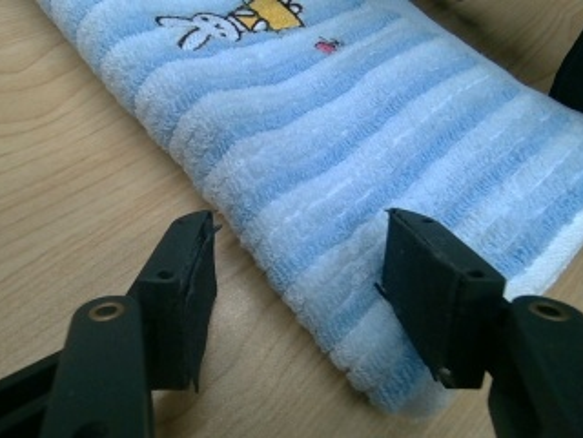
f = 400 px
Prompt: From the camera, how far is the point at 290,170?
Response: 0.115m

Prompt: is the point at 306,143 closer than 0.06m to the camera
Response: No

Prompt: Camera-to-point at 383,347 range?
Response: 0.095m

Prompt: what is distance between the point at 113,420 and the point at 401,198
Response: 0.099m

Prompt: How far does the point at 401,198 lie from the point of view of this shot?
Response: 0.122m

Prompt: What's the camera's distance to the point at 414,225?
Response: 0.086m

Prompt: Can you estimate how far the point at 383,347 is from the point at 172,347?
Response: 0.051m

